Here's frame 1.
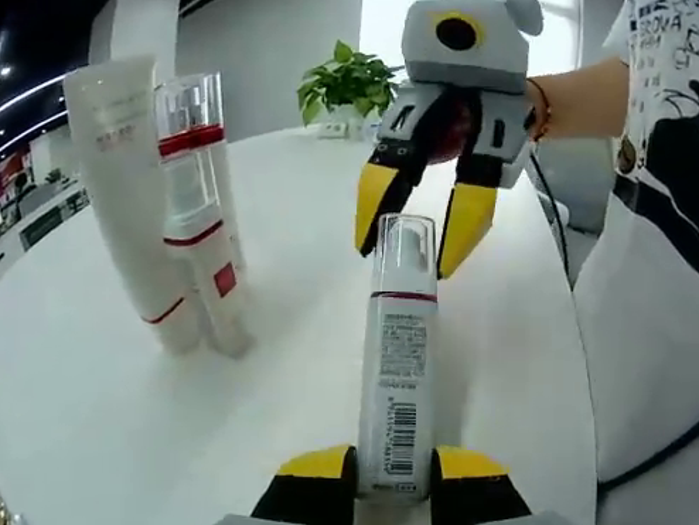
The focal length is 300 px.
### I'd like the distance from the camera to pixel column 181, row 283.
0.17 metres

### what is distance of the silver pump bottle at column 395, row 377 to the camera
0.10 metres

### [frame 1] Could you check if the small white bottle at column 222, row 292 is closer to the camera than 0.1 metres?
no

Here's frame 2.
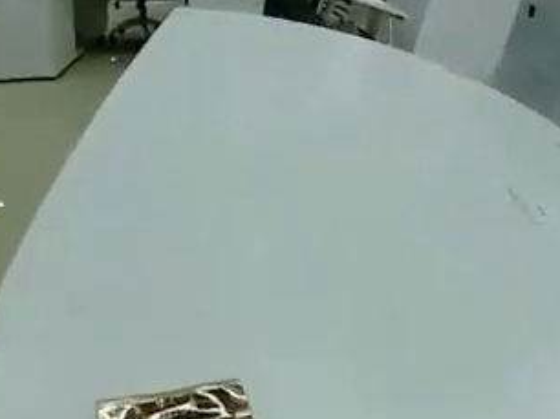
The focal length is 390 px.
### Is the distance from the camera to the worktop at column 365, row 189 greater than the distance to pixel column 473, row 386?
yes

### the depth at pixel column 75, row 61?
2.24 metres

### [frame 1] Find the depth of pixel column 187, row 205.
0.13 metres

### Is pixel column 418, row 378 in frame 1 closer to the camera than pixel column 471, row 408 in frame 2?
yes

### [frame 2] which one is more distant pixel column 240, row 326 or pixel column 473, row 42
pixel column 473, row 42

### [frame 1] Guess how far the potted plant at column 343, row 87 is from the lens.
0.94 metres

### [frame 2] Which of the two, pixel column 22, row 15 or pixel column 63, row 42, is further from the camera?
pixel column 63, row 42

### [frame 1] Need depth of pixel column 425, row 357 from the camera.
0.11 metres

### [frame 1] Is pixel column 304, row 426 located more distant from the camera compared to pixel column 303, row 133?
no

